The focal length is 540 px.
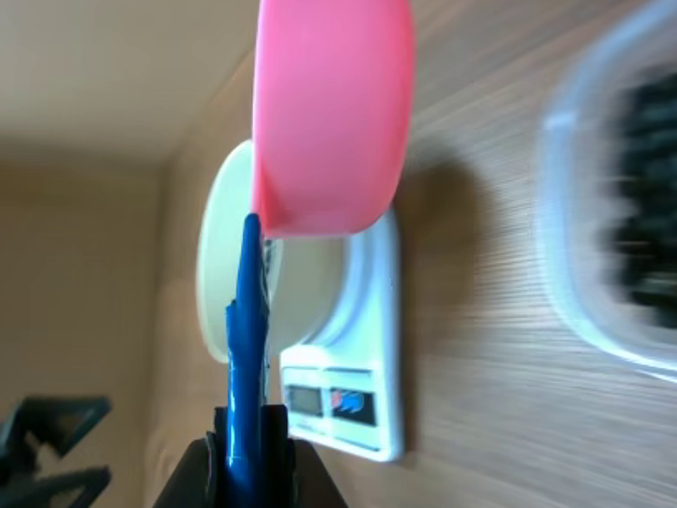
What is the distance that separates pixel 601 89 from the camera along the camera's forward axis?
20.4cm

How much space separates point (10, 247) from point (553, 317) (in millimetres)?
1031

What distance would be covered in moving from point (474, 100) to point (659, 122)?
0.161 meters

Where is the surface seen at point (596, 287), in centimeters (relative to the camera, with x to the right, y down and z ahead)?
(8.7, 1.2, 19.9)

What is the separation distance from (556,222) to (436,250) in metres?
0.164

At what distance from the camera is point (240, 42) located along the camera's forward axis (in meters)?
0.718

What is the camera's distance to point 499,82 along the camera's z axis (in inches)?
13.26

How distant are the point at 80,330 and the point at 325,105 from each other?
107.2 cm

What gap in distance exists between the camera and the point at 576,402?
27.4cm

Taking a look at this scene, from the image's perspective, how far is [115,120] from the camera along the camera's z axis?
93.7 cm

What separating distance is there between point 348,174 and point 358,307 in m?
0.272

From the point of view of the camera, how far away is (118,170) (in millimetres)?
1113

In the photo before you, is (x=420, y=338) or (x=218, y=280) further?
(x=218, y=280)

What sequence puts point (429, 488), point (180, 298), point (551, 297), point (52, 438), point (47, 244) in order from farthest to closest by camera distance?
point (47, 244), point (180, 298), point (52, 438), point (429, 488), point (551, 297)

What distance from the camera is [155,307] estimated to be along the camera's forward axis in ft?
3.625

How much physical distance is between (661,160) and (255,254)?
0.162 m

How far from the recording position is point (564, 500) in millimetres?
273

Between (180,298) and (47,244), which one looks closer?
(180,298)

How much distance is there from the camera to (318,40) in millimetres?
121

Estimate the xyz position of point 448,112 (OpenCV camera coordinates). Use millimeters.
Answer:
(70, -93, 372)

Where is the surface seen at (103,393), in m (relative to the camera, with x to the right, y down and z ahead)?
(-0.481, 0.288, 1.043)

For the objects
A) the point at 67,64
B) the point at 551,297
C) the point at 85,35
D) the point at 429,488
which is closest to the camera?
the point at 551,297
